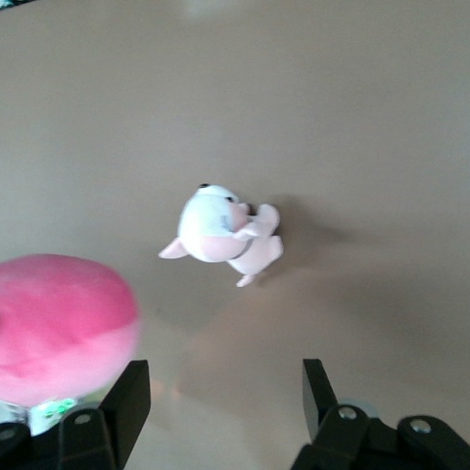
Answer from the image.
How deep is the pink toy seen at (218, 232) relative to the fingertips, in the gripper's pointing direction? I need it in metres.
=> 0.361 metres.
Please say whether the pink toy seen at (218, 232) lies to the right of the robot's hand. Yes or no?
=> No.
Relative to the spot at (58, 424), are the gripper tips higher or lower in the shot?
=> Higher.
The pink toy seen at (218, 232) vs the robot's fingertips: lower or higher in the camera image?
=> Higher.
